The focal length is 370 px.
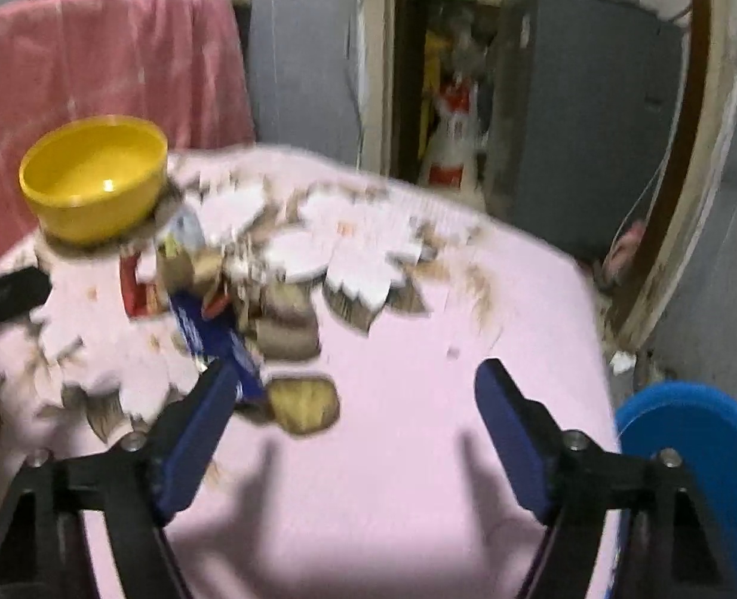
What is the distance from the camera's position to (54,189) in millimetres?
231

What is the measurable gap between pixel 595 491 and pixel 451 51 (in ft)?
5.198

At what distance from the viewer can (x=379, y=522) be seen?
12.5cm

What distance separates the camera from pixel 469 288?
8.54 inches

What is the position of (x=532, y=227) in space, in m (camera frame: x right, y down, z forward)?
(0.509, -0.213, 1.041)

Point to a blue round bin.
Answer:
(716, 490)

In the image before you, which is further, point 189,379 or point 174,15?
point 174,15

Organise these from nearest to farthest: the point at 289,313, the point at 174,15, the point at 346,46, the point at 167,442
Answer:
the point at 167,442 → the point at 289,313 → the point at 174,15 → the point at 346,46

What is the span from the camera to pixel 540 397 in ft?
0.552

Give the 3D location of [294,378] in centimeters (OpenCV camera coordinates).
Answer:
(-3.5, 3.7, 16.8)

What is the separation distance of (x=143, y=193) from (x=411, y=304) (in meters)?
0.212

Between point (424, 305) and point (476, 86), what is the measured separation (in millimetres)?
1444

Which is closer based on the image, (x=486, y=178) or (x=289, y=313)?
(x=289, y=313)

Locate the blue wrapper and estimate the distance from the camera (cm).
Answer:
(221,340), 17.3 cm

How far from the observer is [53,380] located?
14.3cm

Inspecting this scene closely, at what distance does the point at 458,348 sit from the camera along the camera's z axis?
189 millimetres

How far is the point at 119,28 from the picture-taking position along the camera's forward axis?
0.249 metres

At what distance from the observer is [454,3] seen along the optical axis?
3.947 feet

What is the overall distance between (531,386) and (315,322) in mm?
120
